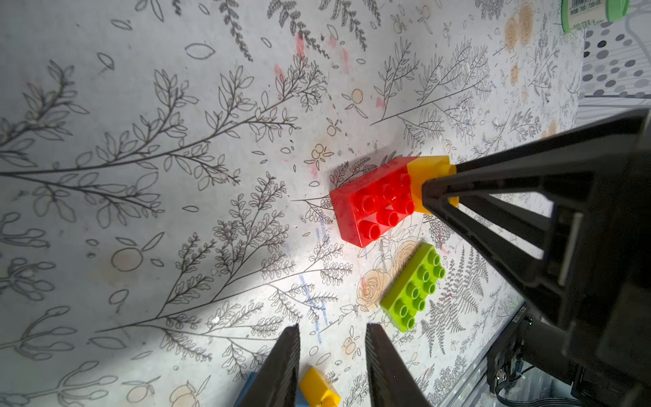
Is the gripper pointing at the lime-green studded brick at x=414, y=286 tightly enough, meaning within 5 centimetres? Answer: no
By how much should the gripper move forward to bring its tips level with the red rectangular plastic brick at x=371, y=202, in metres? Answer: About 0.052 metres.
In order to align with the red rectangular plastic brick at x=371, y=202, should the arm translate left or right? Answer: Pretty sure it's right.
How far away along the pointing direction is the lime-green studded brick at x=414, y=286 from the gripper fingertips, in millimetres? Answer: Around 69 millimetres to go.
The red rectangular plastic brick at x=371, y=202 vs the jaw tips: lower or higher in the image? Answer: In the image, the red rectangular plastic brick at x=371, y=202 appears higher than the jaw tips.
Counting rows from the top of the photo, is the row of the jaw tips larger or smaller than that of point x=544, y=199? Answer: The row number is larger for the jaw tips.
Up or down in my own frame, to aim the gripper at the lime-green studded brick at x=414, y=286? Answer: Go down.
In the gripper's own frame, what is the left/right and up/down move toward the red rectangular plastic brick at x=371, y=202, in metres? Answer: Go 0.023 metres right and 0.031 metres up.
